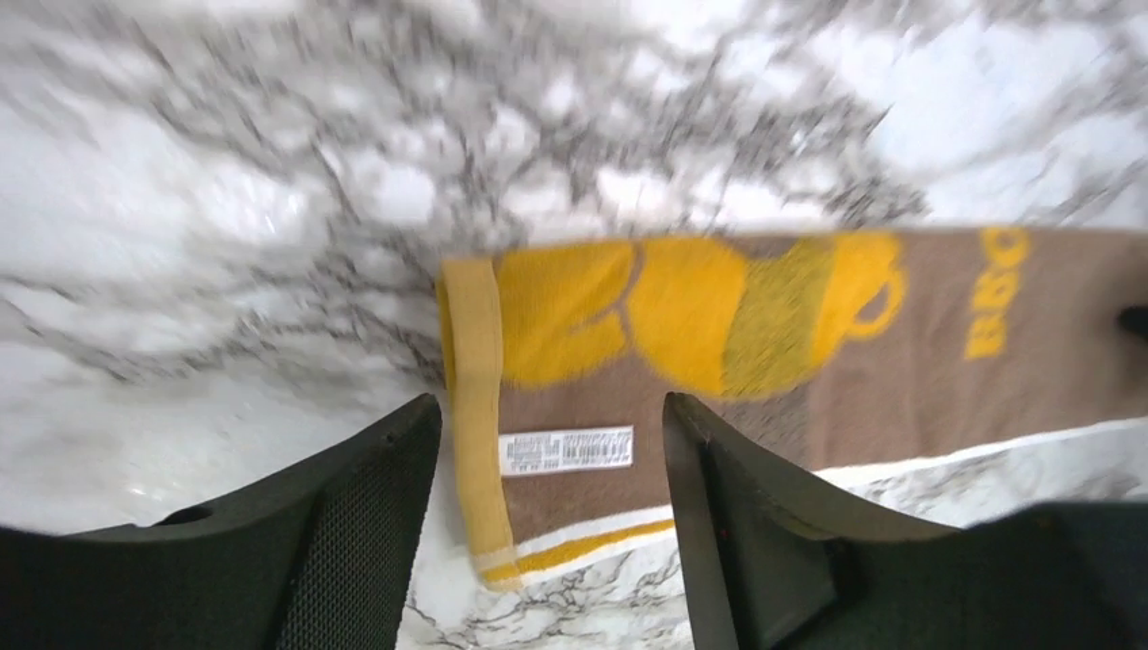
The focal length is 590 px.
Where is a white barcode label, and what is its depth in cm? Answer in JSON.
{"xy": [547, 452], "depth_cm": 21.9}
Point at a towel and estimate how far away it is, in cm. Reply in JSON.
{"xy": [883, 345], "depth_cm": 28.3}
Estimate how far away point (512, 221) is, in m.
0.212
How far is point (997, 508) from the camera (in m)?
0.355
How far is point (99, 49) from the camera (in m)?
0.160
